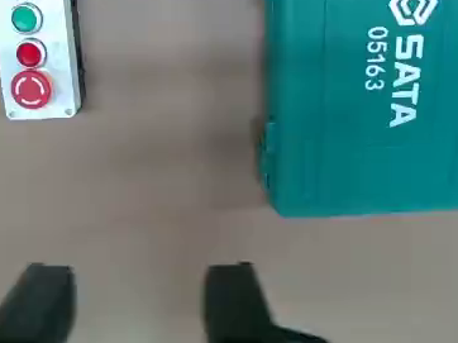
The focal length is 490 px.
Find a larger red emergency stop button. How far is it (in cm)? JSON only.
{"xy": [32, 90], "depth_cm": 47.4}
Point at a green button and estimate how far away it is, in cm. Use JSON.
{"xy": [25, 18], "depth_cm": 45.8}
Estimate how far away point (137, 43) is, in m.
0.54
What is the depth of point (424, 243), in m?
0.62
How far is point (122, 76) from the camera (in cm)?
55.3
